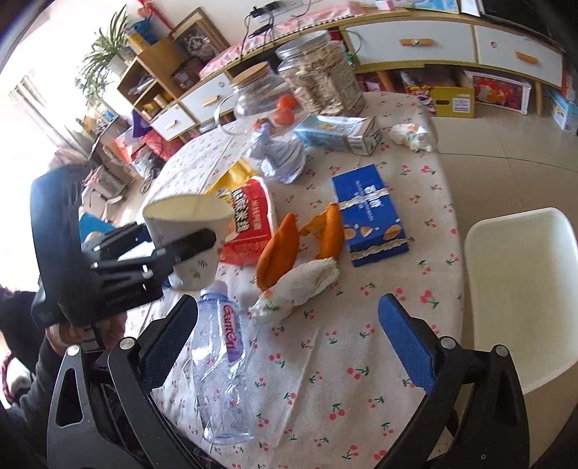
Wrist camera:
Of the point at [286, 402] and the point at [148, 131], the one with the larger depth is the point at [148, 131].
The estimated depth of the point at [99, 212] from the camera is 193.5cm.
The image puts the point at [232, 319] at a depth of 21.0cm.
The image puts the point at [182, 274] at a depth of 18.5cm.
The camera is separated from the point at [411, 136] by 22.8cm.
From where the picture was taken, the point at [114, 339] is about 13.9cm away.
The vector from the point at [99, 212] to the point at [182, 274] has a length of 281.2cm.
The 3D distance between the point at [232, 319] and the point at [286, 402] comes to 10.1cm.
